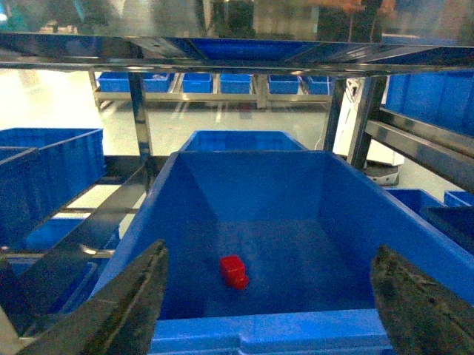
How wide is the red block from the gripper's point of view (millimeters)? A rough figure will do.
41 millimeters
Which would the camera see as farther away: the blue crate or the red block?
The red block
